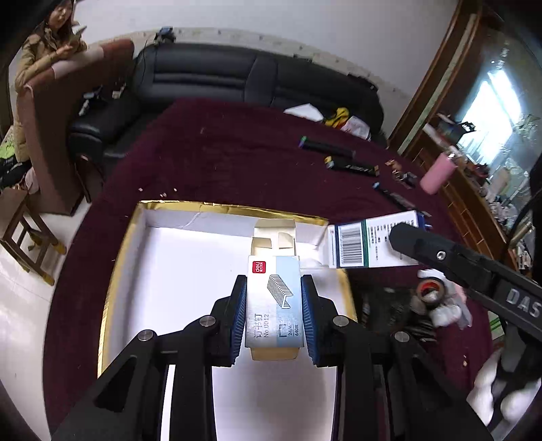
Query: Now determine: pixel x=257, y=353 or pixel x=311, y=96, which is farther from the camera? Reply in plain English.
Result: Looking at pixel x=257, y=353 and pixel x=311, y=96, the one further back is pixel x=311, y=96.
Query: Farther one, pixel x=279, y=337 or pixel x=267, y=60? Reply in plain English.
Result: For pixel x=279, y=337 versus pixel x=267, y=60, the deeper object is pixel x=267, y=60.
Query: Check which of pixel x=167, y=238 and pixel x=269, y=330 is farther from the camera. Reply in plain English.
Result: Of pixel x=167, y=238 and pixel x=269, y=330, the more remote from the camera is pixel x=167, y=238.
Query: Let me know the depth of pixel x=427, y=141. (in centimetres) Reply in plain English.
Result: The distance from the camera to pixel x=427, y=141 is 100.6 centimeters.
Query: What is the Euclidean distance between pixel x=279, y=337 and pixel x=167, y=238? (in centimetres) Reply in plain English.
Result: Pixel x=279, y=337 and pixel x=167, y=238 are 17.6 centimeters apart.
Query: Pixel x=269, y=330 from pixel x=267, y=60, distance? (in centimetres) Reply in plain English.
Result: Measured point to point, pixel x=269, y=330 and pixel x=267, y=60 are 137.1 centimeters apart.
